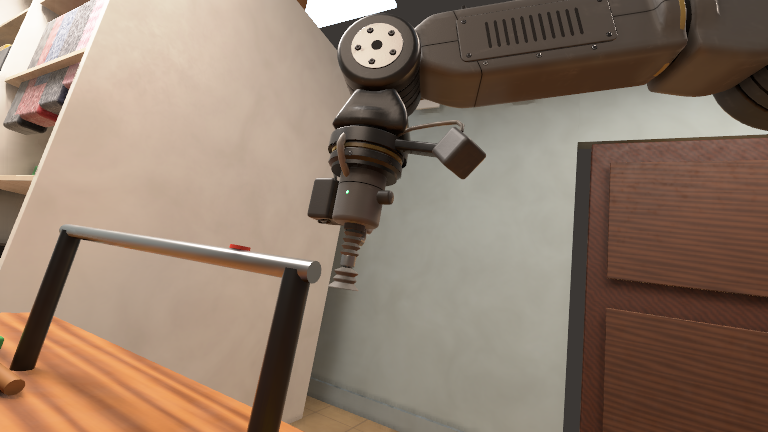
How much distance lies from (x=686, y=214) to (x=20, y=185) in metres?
3.171

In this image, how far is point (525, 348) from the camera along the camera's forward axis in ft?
6.947

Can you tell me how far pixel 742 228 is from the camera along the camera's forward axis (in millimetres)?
1738

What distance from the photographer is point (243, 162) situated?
170.5 centimetres

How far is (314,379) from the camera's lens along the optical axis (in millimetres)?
2681

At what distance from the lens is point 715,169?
6.068 feet

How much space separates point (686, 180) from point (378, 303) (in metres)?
2.131

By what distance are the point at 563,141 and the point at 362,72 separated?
248.0cm

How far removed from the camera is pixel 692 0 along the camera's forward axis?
24.7cm

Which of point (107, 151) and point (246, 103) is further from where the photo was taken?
point (246, 103)

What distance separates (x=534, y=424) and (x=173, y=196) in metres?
2.326

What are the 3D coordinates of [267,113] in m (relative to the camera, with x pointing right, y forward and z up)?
(-0.645, 1.826, 0.567)

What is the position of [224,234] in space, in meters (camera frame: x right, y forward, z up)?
(-0.788, 1.630, -0.091)

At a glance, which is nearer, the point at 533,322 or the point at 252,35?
the point at 252,35

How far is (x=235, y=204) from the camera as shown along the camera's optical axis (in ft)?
5.499

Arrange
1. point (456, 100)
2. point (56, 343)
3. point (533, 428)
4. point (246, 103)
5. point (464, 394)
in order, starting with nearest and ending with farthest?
point (456, 100)
point (56, 343)
point (246, 103)
point (533, 428)
point (464, 394)

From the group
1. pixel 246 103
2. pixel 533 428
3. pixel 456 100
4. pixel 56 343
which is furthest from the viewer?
pixel 533 428

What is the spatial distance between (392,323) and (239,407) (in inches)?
83.67

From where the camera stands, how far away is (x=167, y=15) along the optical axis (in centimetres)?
134.2

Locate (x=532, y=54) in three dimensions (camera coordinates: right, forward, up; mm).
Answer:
(118, 261, 128)

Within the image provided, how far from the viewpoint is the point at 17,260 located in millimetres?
1005

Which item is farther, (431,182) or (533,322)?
(431,182)

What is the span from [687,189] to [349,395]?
258.2 cm
